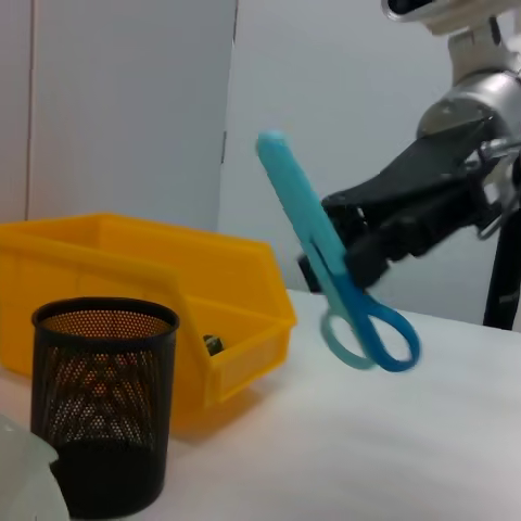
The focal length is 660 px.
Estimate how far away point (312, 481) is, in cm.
42.4
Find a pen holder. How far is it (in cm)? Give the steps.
Position in the image: (102, 350)
Edge pixels: (31, 407), (169, 409)
Span in the image = √((169 − 31)² + (409 − 407)²) = 138 px
True span ≈ 7.5 cm
Distance = focal length × true span ÷ span in the image = 660 × 7.5 ÷ 138 = 35.9 cm
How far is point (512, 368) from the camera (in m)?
0.67
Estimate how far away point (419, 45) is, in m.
0.86
